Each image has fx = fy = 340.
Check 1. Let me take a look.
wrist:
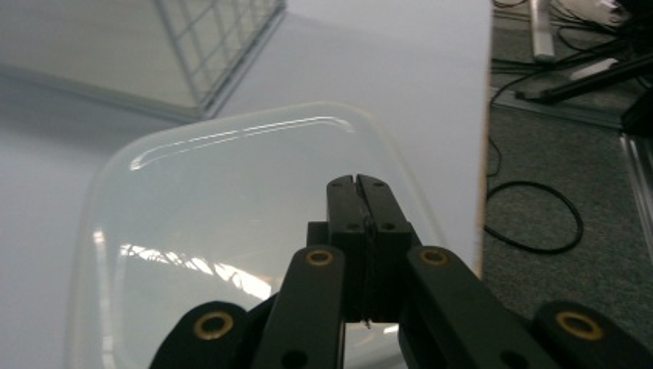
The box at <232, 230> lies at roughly 19.2cm from the camera.
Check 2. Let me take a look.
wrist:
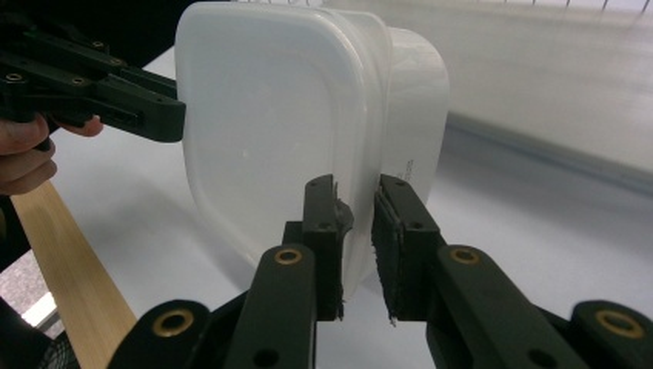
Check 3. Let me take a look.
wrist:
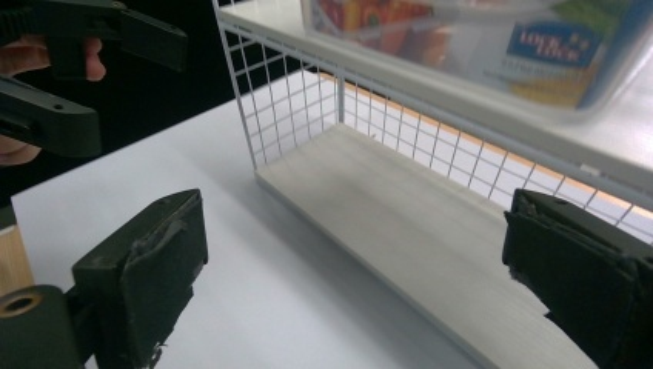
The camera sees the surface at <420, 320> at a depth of 28.7cm.
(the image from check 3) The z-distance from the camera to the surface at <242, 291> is 31.8cm.
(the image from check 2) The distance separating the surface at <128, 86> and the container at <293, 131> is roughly 9.3cm.
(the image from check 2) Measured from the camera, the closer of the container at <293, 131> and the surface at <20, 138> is the container at <293, 131>.
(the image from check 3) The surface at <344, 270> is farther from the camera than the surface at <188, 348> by 4.7cm.
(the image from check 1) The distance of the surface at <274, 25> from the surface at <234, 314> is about 28.8cm.
